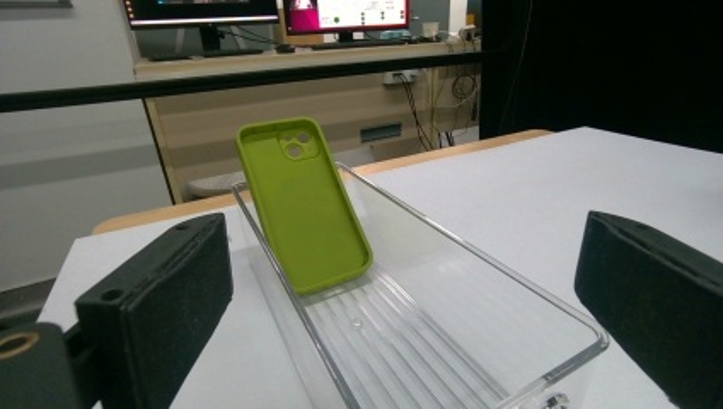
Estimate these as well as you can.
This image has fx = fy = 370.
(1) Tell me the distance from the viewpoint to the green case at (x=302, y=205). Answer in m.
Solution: 0.306 meters
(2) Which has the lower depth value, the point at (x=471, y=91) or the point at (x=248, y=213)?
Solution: The point at (x=248, y=213)
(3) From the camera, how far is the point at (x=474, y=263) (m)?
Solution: 0.196 meters
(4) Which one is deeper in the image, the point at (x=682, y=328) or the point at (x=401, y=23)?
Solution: The point at (x=401, y=23)
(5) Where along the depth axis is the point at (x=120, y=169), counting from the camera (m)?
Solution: 1.247 meters
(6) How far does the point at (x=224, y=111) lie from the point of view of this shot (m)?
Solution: 1.357 meters
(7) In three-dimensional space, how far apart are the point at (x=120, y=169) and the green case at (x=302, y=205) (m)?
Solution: 1.224 meters
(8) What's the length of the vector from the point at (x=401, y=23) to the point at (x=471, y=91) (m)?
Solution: 0.484 meters
